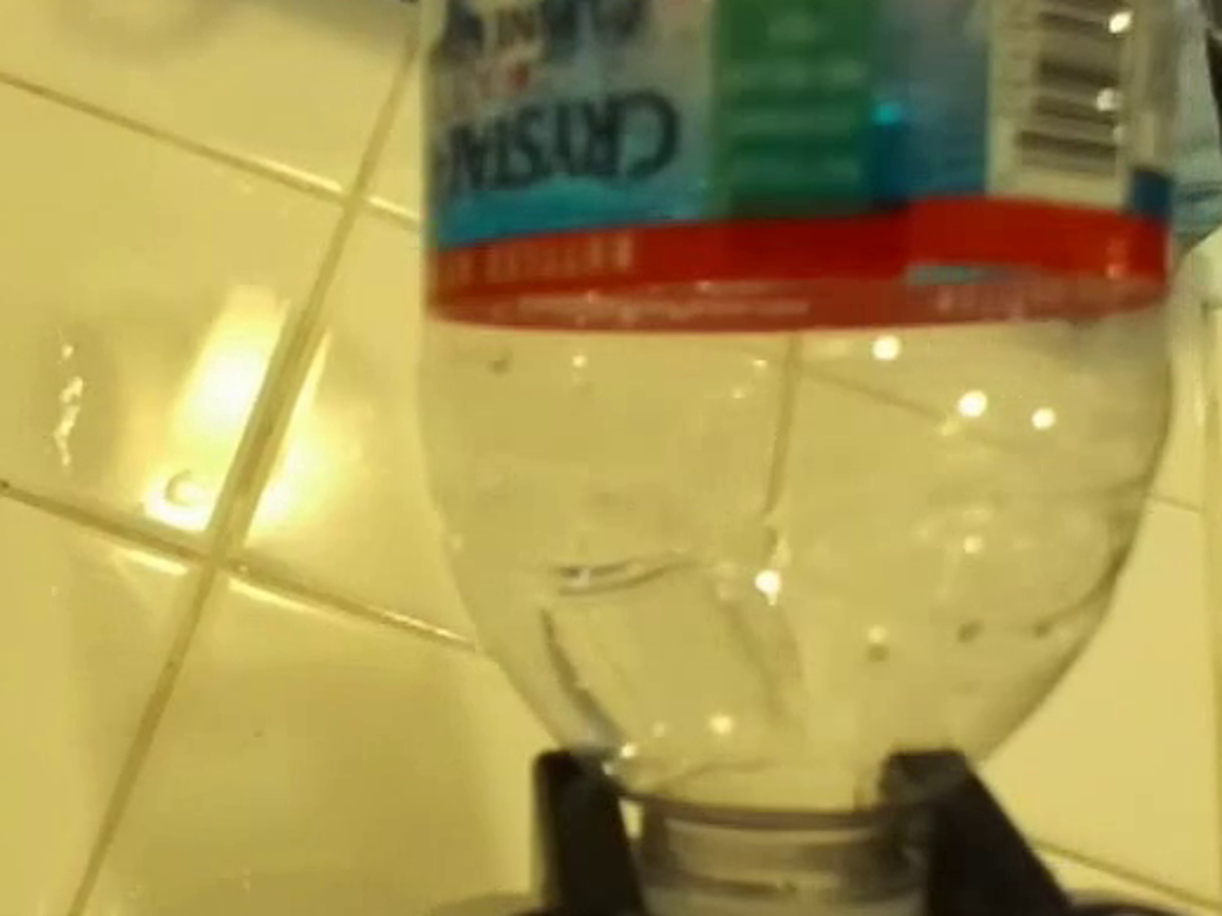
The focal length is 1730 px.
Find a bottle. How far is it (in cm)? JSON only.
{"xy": [799, 15], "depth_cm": 12.8}
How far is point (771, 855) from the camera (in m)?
0.150
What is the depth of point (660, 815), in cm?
15.2
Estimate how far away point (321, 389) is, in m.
0.376
